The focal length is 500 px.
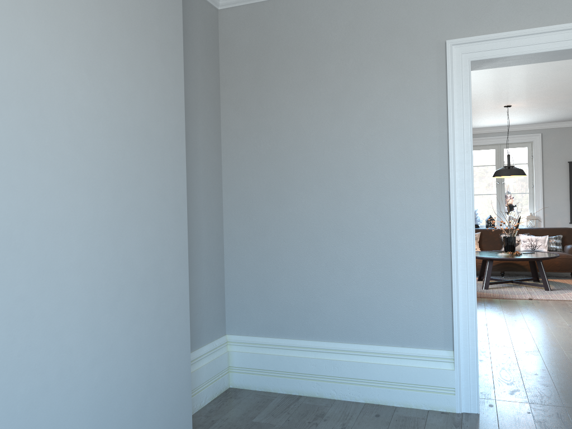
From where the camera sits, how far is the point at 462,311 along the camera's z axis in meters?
2.92

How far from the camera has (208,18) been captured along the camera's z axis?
337 cm

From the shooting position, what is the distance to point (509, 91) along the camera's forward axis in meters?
6.56

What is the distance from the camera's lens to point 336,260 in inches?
127

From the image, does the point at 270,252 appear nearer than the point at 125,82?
No

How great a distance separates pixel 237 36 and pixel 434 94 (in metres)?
1.42

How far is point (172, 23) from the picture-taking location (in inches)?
96.9

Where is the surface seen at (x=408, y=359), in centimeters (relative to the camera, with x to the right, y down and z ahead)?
(75, 91, 304)

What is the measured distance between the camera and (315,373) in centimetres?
322

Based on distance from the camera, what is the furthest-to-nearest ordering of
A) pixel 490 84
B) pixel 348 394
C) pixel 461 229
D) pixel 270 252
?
pixel 490 84 → pixel 270 252 → pixel 348 394 → pixel 461 229

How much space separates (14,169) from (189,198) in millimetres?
1521

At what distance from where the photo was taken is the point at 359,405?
3070 mm

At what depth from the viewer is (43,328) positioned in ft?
5.52

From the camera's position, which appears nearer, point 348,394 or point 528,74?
point 348,394

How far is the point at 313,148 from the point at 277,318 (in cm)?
116

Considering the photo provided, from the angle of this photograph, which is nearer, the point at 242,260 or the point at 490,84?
the point at 242,260

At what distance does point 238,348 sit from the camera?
11.3ft

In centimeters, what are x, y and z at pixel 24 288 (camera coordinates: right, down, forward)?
(-85, 25, 162)

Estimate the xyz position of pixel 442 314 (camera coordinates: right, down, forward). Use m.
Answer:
(0.94, 0.62, 2.98)

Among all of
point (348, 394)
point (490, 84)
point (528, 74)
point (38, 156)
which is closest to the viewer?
point (38, 156)

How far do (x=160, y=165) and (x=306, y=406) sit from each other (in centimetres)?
176

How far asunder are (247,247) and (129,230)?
1390mm

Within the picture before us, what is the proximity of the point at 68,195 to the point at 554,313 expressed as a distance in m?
5.49
